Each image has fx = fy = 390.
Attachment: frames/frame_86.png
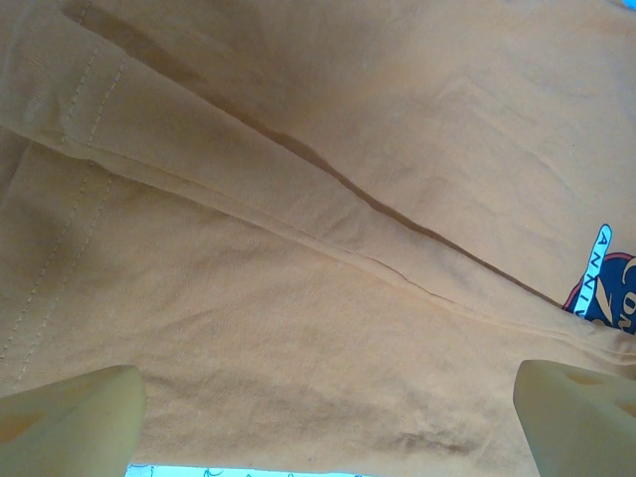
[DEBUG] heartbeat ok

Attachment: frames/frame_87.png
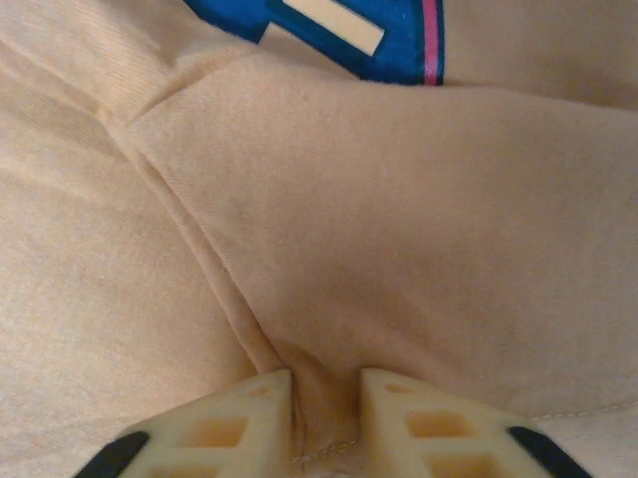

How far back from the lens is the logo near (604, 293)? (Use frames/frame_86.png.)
Approximately 11.4 in.
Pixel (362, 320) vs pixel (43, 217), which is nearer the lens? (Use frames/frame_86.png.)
Pixel (43, 217).
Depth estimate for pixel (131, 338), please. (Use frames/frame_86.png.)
Approximately 5.2 in.
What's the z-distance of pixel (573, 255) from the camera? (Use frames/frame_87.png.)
Approximately 4.0 in.
